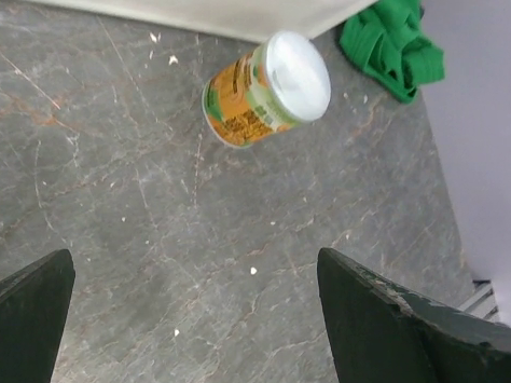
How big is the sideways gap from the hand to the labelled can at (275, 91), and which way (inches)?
2.4 in to the right.
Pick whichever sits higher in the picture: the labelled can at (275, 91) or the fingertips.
The labelled can at (275, 91).
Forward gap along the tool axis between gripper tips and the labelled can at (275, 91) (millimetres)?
191 mm.
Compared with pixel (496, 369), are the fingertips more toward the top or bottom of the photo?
Top.
